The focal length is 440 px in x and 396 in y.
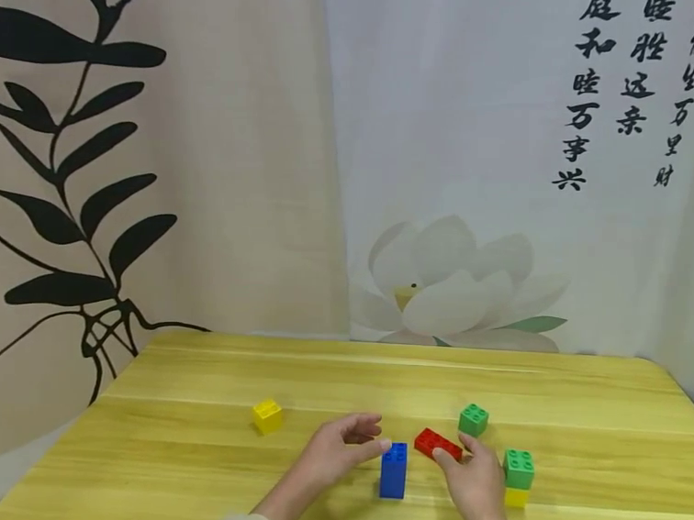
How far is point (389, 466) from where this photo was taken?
0.56 m

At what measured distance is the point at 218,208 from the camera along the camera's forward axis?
74.8 cm

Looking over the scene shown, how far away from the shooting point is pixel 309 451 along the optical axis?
1.680 feet

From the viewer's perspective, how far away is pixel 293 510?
1.533 ft

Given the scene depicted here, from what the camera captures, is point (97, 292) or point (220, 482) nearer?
point (220, 482)

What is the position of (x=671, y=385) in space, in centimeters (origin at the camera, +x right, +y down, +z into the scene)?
(57.7, 24.9, 74.5)

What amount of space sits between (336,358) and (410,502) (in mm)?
312

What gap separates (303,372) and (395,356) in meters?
0.18

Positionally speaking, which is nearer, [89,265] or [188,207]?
[89,265]

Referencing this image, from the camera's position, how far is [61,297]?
2.177ft

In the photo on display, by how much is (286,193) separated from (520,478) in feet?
1.80

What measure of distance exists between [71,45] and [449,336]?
2.574ft

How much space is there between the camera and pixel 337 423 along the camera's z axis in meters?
0.55

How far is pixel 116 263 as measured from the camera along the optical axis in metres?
0.77

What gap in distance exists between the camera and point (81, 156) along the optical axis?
67.0 centimetres

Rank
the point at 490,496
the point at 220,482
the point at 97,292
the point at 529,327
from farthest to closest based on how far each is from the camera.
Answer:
the point at 529,327
the point at 97,292
the point at 220,482
the point at 490,496

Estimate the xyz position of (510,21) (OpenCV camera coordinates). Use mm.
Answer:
(217, -353, 548)

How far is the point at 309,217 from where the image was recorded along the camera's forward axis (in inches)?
29.07

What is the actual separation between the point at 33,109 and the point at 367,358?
66.1 centimetres

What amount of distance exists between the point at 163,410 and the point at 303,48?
2.076 feet

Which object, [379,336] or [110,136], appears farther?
[379,336]

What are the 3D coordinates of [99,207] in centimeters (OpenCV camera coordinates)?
(-38.1, -9.1, 71.9)

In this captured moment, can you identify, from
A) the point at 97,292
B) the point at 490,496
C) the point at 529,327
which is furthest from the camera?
the point at 529,327
